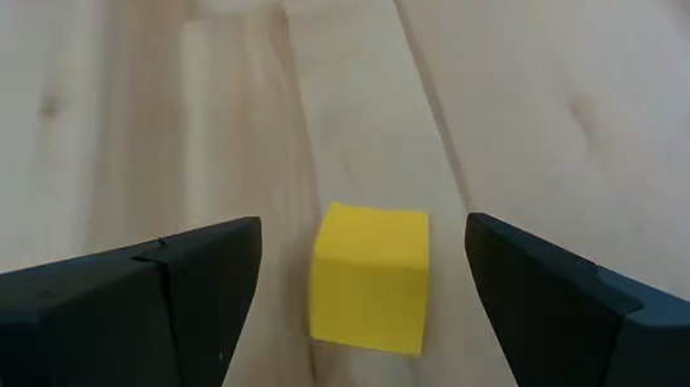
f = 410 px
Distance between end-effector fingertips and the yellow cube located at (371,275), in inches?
0.4 in
